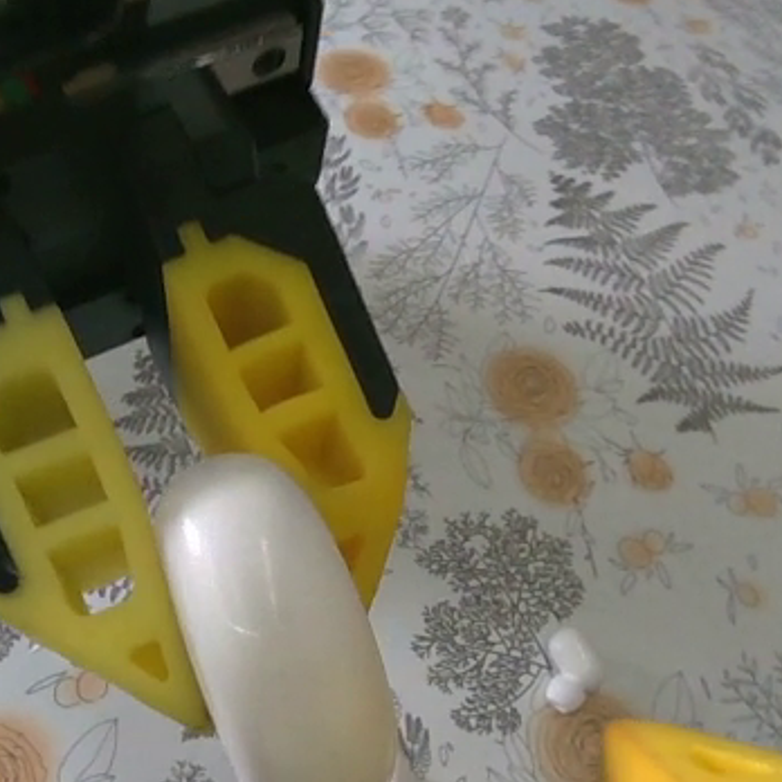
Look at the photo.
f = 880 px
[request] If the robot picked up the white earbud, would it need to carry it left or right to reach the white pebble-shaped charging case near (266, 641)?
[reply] left
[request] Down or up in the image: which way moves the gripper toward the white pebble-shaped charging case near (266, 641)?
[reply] up
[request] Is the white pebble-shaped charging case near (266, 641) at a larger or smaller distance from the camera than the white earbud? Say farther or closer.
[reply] closer
